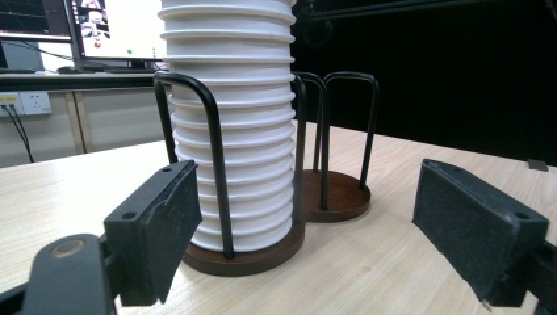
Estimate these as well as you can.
Estimate the distance from the camera to pixel 87,139. Measure in millimeters. Answer in JSON. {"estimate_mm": 1305}
Compute the depth of pixel 129,189 in camera coordinates. Measure in millimeters. Answer in JSON. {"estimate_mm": 323}
Which one is more in the foreground, pixel 301,51 or pixel 415,59? Answer in JSON. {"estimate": "pixel 415,59"}
How far into the scene is pixel 145,13, counting from the camera? Measure in millimeters. Answer in JSON. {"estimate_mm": 1577}
